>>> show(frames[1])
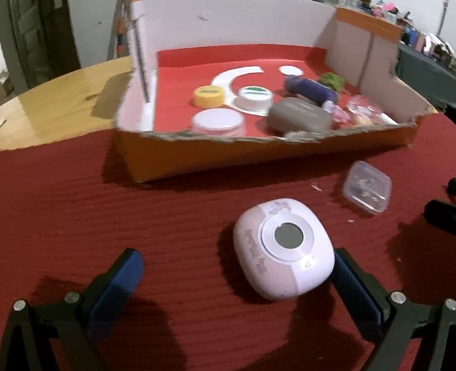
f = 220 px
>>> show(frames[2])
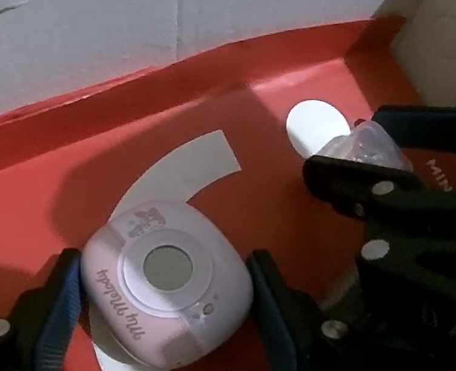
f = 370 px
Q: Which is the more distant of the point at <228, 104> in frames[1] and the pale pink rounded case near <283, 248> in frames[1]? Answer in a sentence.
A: The point at <228, 104> in frames[1] is deeper.
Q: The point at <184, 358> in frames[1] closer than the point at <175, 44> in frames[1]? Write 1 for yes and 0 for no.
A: 1
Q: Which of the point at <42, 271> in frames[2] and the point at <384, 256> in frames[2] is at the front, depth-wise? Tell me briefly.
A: the point at <384, 256> in frames[2]
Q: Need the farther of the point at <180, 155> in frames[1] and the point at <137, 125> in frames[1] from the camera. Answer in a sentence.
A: The point at <137, 125> in frames[1] lies farther out.
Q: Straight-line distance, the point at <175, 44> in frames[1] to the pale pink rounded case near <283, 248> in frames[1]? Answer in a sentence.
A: That's roughly 27.4 centimetres.
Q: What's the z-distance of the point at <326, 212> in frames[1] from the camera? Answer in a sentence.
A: It's 13.3 centimetres away.
